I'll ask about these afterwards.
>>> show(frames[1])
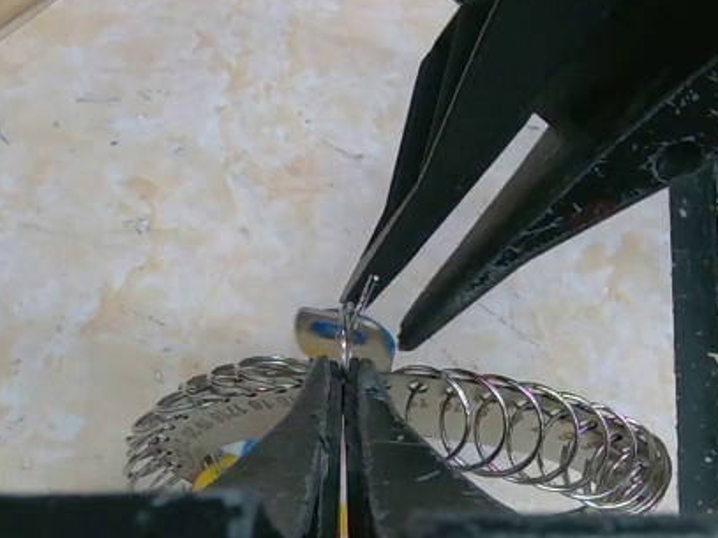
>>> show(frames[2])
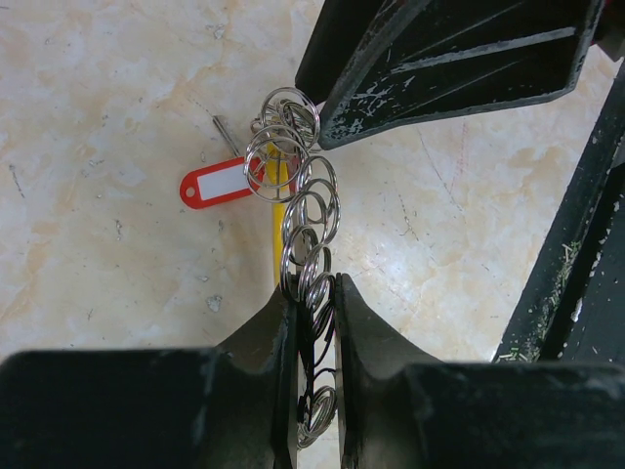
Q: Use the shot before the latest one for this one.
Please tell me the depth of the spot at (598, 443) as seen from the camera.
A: 5.8 in.
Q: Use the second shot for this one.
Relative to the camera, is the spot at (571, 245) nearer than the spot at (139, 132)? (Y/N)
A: N.
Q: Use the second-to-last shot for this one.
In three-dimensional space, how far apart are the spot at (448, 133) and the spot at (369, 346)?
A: 1.9 in.
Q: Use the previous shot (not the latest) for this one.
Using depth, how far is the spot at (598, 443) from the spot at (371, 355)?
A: 2.0 in.
